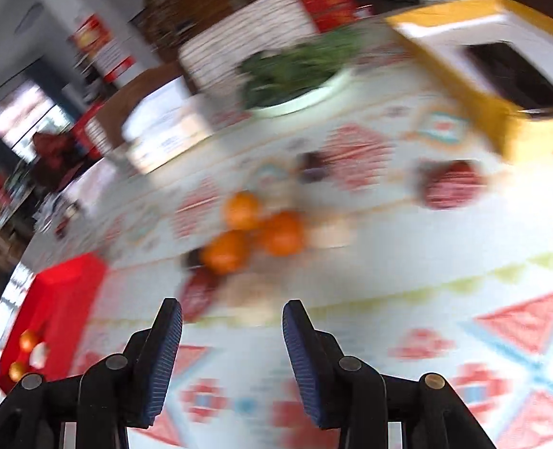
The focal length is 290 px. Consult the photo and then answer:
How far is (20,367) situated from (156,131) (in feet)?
1.42

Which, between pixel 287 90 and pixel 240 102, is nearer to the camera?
pixel 287 90

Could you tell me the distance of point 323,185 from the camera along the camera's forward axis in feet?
0.82

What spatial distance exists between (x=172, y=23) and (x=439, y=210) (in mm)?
4214

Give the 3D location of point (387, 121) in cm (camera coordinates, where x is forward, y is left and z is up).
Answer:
(26.4, -11.2, 10.1)

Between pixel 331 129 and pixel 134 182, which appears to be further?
pixel 134 182

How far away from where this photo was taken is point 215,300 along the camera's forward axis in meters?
0.23

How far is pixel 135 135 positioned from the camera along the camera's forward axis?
44.9cm

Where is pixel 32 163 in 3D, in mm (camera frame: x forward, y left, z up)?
(2785, 3120, 837)

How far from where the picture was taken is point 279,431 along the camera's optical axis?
13.8 cm

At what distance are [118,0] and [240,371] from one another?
484.7cm

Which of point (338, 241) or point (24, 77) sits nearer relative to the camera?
point (338, 241)

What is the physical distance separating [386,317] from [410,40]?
318 millimetres

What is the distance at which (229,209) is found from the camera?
0.24m

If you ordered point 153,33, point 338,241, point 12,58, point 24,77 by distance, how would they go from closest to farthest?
point 338,241 < point 153,33 < point 12,58 < point 24,77

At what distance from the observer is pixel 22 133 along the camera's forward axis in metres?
4.00

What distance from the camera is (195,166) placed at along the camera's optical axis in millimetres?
400

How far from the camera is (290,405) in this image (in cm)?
14.6

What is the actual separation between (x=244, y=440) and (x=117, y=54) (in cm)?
287.8

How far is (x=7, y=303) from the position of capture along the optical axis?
54.0 centimetres

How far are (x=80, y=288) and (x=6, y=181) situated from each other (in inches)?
175.33

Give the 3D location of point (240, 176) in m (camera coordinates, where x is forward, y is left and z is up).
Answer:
(0.323, 0.040, 0.054)

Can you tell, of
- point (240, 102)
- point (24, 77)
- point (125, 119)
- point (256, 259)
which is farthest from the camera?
point (24, 77)
